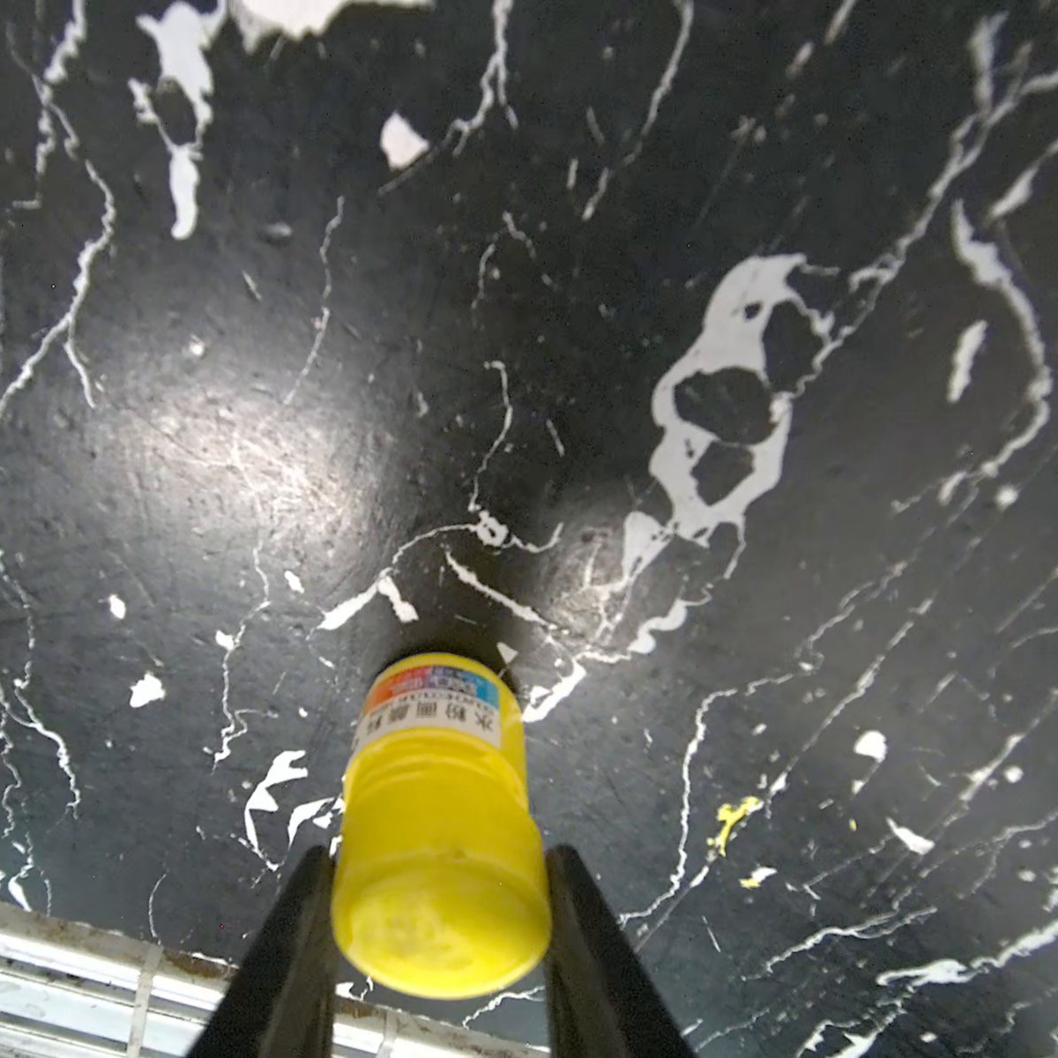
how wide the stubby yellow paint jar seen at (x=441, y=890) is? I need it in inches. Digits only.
1.1
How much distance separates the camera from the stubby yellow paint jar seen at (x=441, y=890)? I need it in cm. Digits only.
7.8
